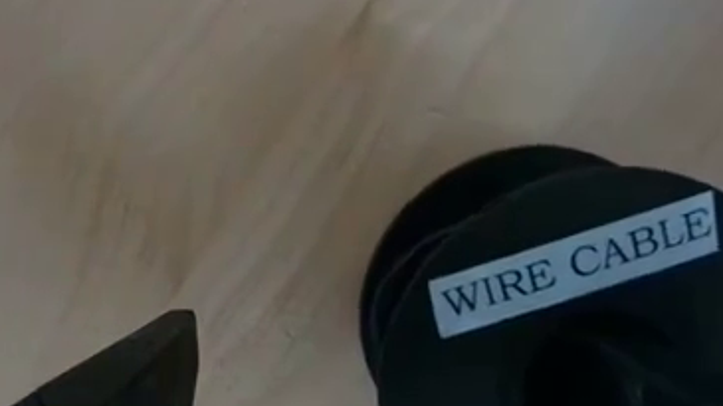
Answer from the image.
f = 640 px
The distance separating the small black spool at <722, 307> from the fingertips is 5.2 centimeters.
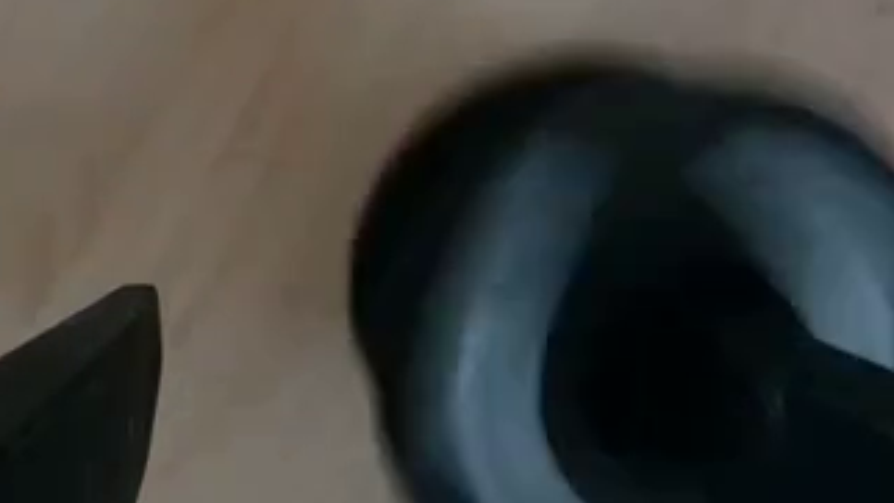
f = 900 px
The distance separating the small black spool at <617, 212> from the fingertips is 3.1 centimeters.
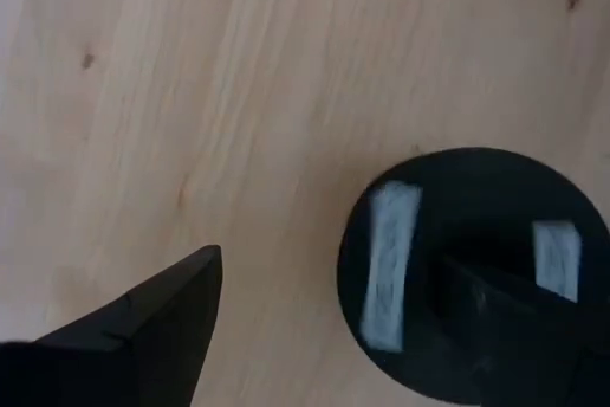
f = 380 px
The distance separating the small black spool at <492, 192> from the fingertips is 4.8 centimeters.
